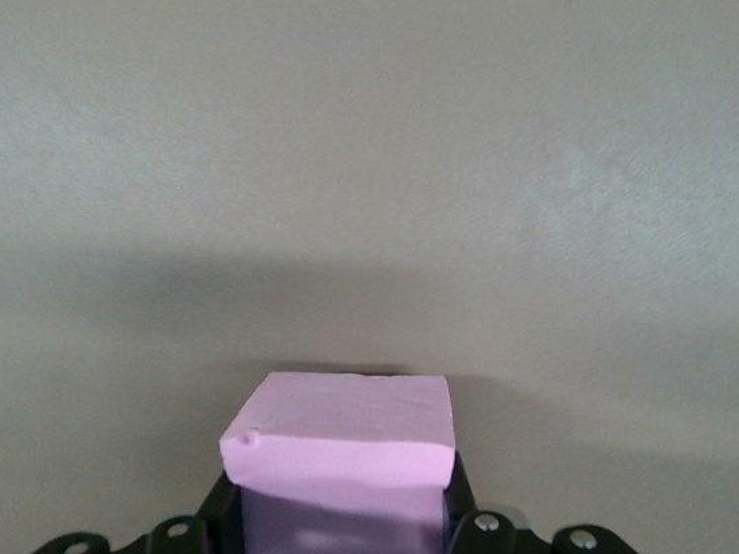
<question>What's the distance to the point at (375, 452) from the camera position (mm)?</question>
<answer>About 126 mm</answer>
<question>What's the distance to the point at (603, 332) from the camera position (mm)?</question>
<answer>About 206 mm</answer>
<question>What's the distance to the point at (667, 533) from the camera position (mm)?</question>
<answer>About 208 mm</answer>
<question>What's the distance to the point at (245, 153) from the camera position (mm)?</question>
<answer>About 218 mm</answer>
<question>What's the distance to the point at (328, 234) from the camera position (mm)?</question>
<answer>About 216 mm</answer>
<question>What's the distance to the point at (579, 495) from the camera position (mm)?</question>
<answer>About 211 mm</answer>
